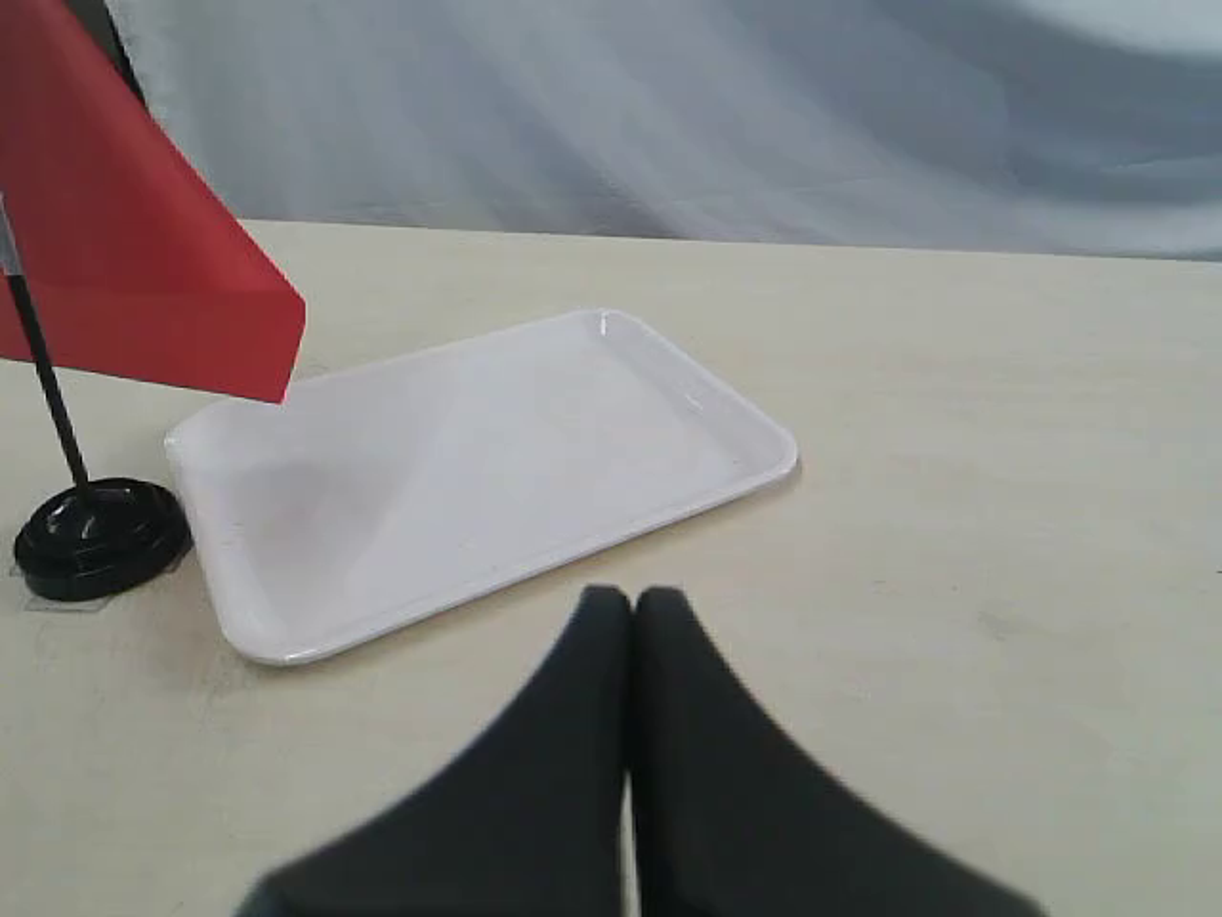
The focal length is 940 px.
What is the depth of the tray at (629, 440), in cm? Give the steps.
Physical size ≈ 26.4 cm
Edge pixels: (199, 552), (729, 387)
Size in the image = sqrt((729 - 199)^2 + (552 - 387)^2) = 555 px
Distance from the camera = focal length * physical size / size in the image = 940 * 26.4 / 555 = 44.7 cm
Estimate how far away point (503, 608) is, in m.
0.38
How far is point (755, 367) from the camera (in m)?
0.53
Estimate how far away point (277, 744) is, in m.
0.32
